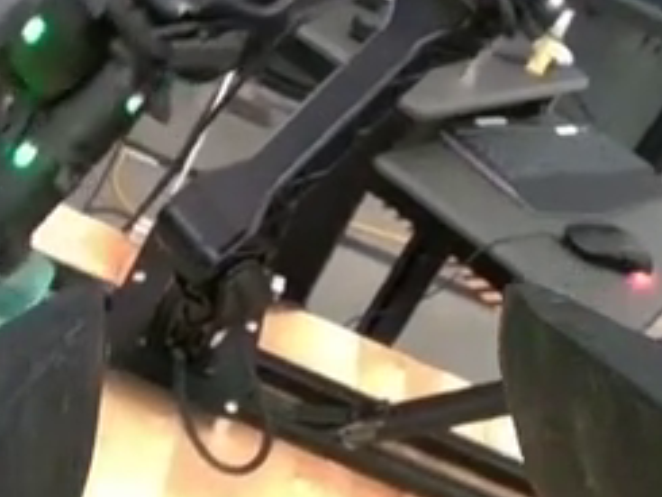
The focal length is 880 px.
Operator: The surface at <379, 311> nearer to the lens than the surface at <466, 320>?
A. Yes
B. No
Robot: A
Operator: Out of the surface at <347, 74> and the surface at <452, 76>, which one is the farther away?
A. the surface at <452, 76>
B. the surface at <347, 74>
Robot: A
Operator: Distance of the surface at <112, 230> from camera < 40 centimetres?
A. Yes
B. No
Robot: B
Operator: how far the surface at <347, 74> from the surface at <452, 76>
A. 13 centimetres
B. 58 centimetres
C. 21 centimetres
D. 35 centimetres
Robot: B
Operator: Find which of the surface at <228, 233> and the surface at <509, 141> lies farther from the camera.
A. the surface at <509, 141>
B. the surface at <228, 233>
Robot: A
